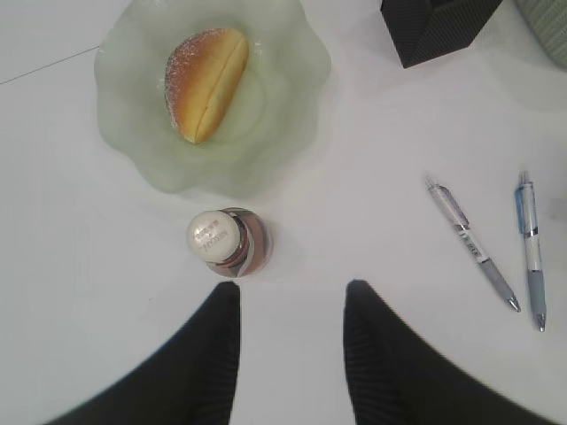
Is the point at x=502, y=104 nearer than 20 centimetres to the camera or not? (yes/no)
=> no
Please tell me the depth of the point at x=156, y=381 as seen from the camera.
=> 7.3 centimetres
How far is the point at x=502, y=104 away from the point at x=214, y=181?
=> 29.6 centimetres
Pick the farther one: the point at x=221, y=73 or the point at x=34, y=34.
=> the point at x=34, y=34
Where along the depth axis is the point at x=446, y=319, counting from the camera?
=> 41.1 centimetres
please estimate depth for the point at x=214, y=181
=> 41.6 centimetres
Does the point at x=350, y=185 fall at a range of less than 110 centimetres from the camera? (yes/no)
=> yes
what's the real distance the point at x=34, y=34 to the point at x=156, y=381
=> 51.6 centimetres
